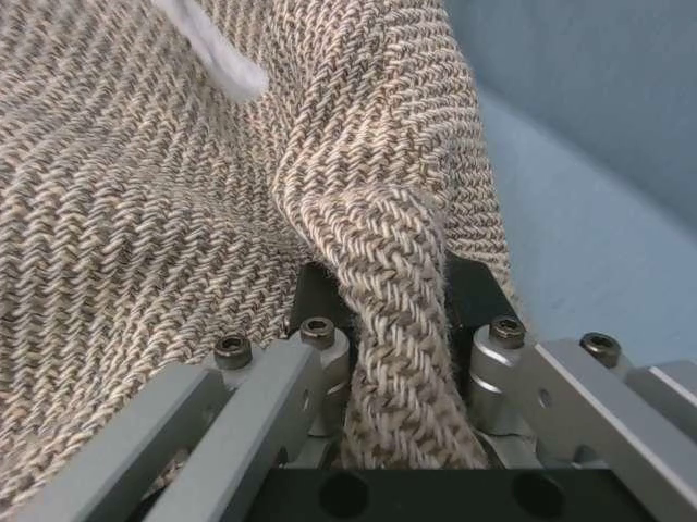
Query: What's the length of the vector from the spot at 320,176 to the spot at 125,313? Give it in millimeters. Leave out the unit.
Result: 101
Query: What's the length of the vector from the spot at 133,309 to the spot at 390,164? Give it in millimeters. Leave out the unit.
Result: 124
Query: How far off is the spot at 320,176 from whoever took this picture? Give it in millimeters. Leave out the unit.
Result: 152
Query: How much distance separates the camera from the spot at 390,164? Give it in millimeters. Leave out the unit.
Result: 155
Query: What depth would a depth sensor at the camera report for the spot at 125,313? Give it in millimeters. Leave out the unit.
Result: 158
Query: What distance separates the spot at 133,309 from the camera? Give it in millimeters. Leave out the unit.
Result: 158
